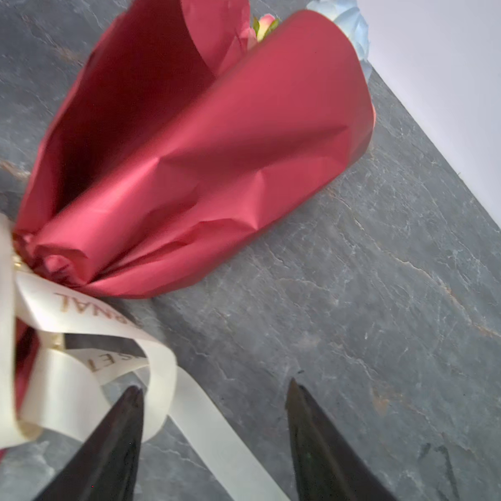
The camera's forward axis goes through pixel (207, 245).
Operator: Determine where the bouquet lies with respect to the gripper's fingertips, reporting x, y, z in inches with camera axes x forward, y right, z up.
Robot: (2.0, 0.1, 4.4)
